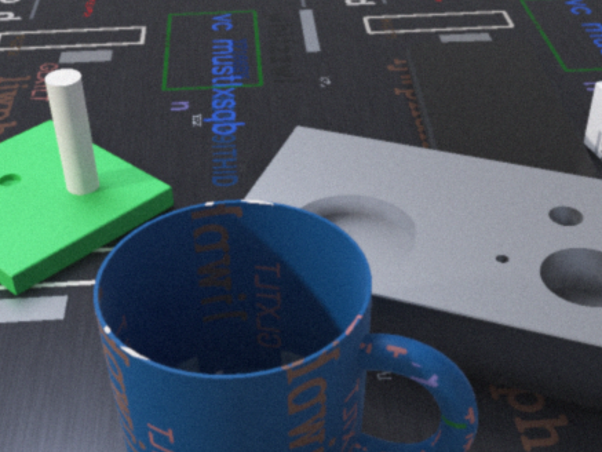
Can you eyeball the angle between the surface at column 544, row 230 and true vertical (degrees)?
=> approx. 90 deg
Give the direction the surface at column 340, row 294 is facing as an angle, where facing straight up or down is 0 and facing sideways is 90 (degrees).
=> approx. 89 deg
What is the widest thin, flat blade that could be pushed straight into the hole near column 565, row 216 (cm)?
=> approx. 1.3cm
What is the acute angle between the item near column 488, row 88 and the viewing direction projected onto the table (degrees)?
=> approx. 1 deg
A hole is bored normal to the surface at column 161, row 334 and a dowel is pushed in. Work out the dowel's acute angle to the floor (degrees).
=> approx. 2 deg
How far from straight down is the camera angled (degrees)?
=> approx. 54 deg
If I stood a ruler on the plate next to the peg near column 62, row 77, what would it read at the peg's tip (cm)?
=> approx. 5.2cm
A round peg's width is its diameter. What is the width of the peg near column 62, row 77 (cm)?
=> approx. 1.4cm
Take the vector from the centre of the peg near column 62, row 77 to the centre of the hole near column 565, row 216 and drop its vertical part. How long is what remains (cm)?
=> approx. 20.0cm
